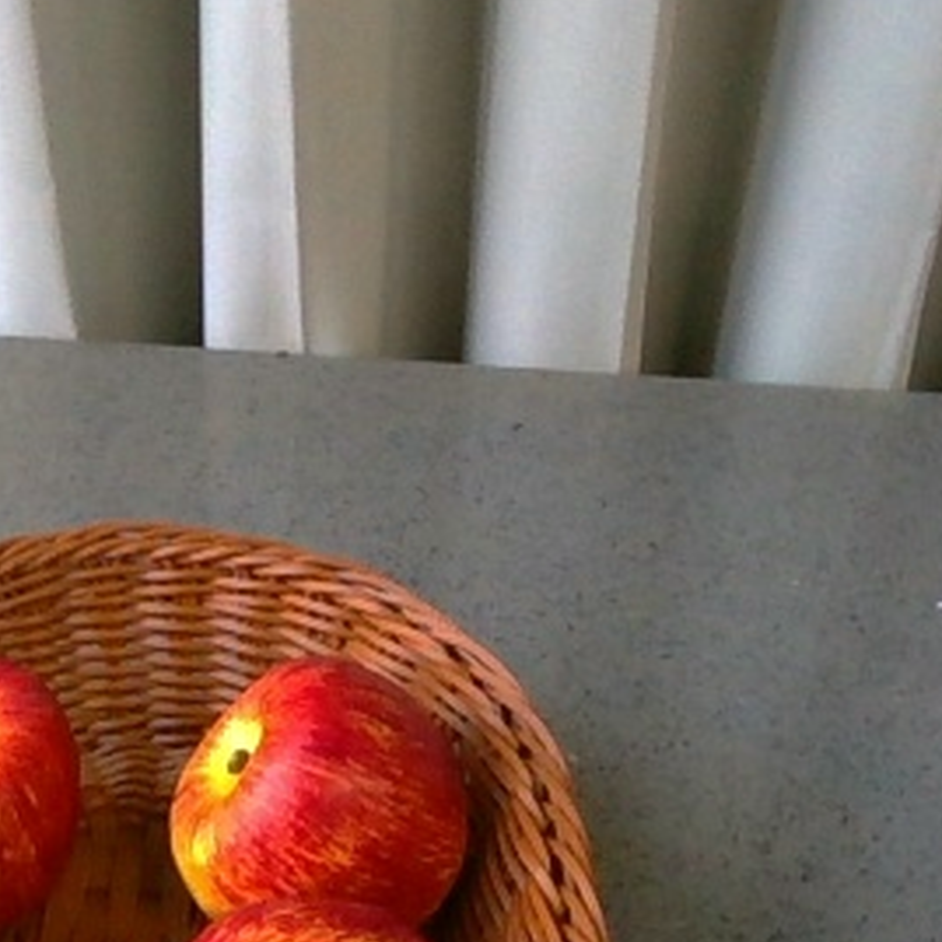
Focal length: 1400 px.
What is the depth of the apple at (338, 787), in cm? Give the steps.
True size ~ 7.0 cm
Edge pixels: (180, 782), (464, 792)
Size in the image = sqrt((464 - 180)**2 + (792 - 782)**2) = 284 px
Distance = focal length * true size / size in the image = 1400 * 7.0 / 284 = 34.5 cm
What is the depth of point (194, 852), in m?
0.336
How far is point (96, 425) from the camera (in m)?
0.640
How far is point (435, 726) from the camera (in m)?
0.355
